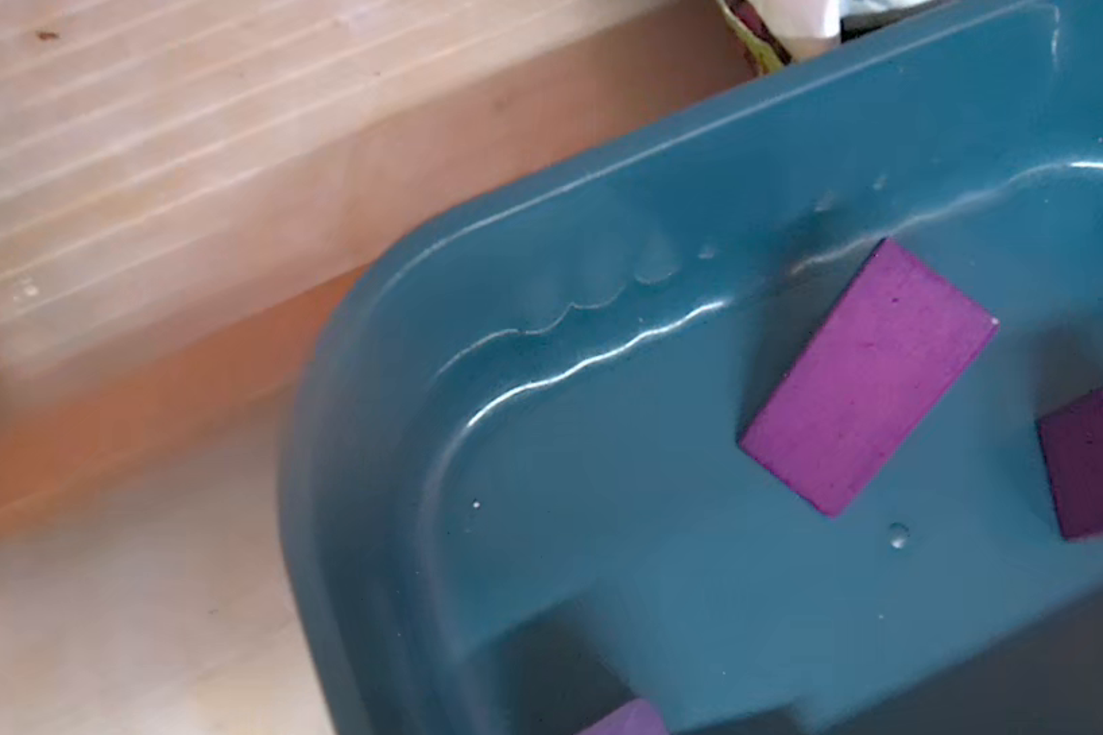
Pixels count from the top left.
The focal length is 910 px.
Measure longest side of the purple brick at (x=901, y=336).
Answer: approx. 0.055 m
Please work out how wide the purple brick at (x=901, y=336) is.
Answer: approx. 0.028 m
